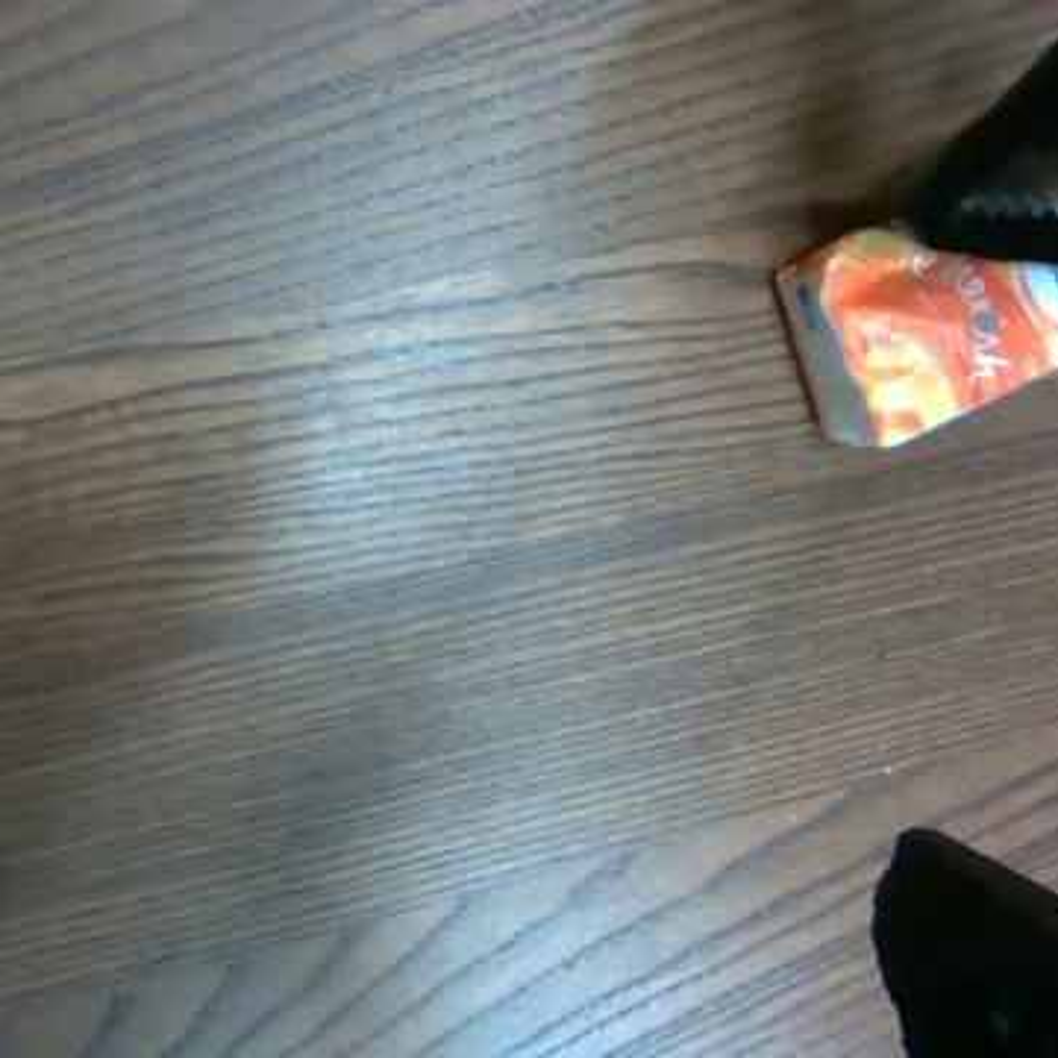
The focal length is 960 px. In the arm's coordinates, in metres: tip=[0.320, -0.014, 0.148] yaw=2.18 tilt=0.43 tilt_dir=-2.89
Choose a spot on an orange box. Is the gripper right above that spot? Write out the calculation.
Orange box: pixel (933, 327)
Where the gripper would land: (326, 630)
Error right in the picture ≈ 0.151 m
Error up in the picture ≈ 0.079 m
Picture right, in the arm's axes = (cos(yaw), sin(yaw)) = (cos(2.18), sin(2.18)) = (-0.572, 0.820)
Picture up, in the arm's axes = (-sin(yaw), cos(yaw)) = (-0.820, -0.572)
Move = error right × picture right + error up × picture up = 0.151 × (-0.572, 0.820) + 0.079 × (-0.820, -0.572) = (-0.151, 0.079) m
Goal = tip + move = (0.320, -0.014) + (-0.151, 0.079) = (0.169, 0.065) m
Distance to move = √((-0.151)² + 0.079²) = 0.170 m
Lined up (within 0.02 m)? 0.170 ≥ 0.02, so no
